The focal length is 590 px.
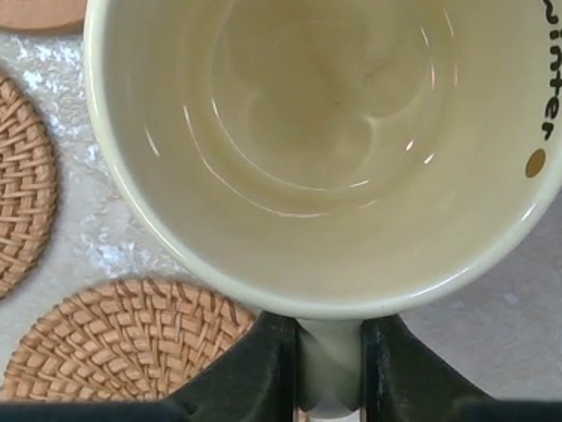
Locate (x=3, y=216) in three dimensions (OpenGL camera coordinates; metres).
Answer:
(-0.090, -0.002, -0.200)

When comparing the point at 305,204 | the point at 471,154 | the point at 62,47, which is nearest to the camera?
the point at 471,154

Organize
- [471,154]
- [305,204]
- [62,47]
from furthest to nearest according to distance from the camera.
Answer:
[62,47] → [305,204] → [471,154]

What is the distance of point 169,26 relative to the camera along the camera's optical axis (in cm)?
11.8

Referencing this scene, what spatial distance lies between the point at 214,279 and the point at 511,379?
146mm

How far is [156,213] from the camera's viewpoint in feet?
0.324

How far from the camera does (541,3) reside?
97 mm

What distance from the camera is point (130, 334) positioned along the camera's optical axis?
20.3 cm

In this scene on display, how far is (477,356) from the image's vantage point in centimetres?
20.0

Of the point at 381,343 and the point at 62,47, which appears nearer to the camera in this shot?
the point at 381,343

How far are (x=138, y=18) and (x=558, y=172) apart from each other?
0.076 meters

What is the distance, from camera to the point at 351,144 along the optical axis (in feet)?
0.510

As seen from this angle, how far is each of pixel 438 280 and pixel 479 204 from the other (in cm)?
2.0

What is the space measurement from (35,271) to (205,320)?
6.1cm

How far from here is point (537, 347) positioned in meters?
0.199

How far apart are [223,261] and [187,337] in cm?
10.5

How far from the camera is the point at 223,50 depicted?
0.143 meters

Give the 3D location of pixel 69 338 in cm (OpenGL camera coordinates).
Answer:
(-7.1, -4.4, -20.4)

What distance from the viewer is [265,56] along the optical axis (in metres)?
0.155

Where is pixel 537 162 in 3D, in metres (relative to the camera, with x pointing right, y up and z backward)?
(0.044, 0.008, -0.098)

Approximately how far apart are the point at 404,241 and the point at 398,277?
0.045ft

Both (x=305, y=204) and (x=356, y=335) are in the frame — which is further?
(x=305, y=204)
